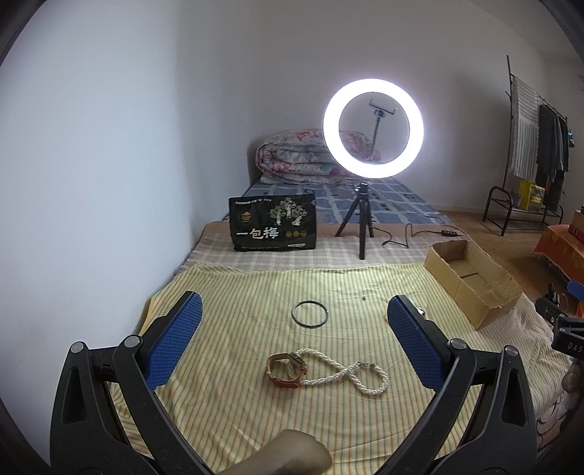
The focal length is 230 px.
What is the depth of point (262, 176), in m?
1.318
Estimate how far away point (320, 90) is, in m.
1.446
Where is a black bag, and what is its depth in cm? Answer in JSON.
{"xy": [283, 221], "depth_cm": 60.5}
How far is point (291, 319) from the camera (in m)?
0.397
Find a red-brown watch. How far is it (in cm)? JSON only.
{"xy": [295, 358], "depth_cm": 30.0}
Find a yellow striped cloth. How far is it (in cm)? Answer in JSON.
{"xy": [219, 396], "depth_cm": 24.8}
